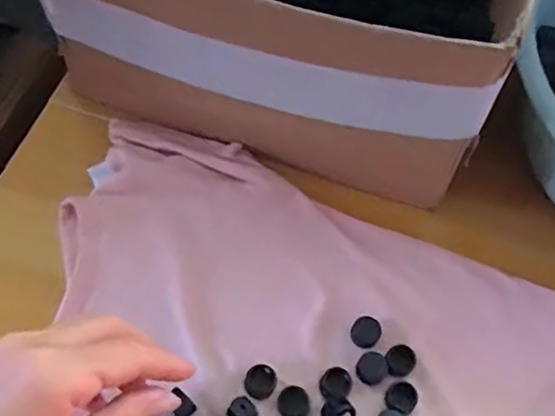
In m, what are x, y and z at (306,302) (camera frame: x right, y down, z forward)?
(0.017, 0.057, 0.356)

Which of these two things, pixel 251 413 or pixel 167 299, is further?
pixel 167 299

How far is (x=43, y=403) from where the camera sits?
0.23 m

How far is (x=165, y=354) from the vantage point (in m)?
0.29

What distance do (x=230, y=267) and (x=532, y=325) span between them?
0.613 feet

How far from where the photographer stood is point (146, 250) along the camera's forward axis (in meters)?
0.37

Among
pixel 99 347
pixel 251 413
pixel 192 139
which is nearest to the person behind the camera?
pixel 99 347

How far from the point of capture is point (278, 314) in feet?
1.16

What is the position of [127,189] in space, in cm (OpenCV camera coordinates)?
(-9.5, -1.2, 38.0)

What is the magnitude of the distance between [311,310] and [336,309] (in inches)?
0.59

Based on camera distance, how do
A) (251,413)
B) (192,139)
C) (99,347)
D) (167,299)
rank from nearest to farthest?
(99,347) < (251,413) < (167,299) < (192,139)

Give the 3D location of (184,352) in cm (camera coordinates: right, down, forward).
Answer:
(-5.2, 8.1, 33.6)

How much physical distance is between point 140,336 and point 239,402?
7.1 centimetres

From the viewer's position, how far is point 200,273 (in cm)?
36.1

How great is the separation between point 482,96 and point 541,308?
0.15 m

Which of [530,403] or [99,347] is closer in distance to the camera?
[99,347]

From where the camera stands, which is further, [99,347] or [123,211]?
[123,211]

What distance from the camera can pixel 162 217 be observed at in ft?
1.23

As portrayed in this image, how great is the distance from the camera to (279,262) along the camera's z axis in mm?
367

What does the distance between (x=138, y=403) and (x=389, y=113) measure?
193mm

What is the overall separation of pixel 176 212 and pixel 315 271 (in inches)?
3.74

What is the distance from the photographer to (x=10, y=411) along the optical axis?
8.83 inches

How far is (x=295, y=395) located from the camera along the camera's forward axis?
325mm
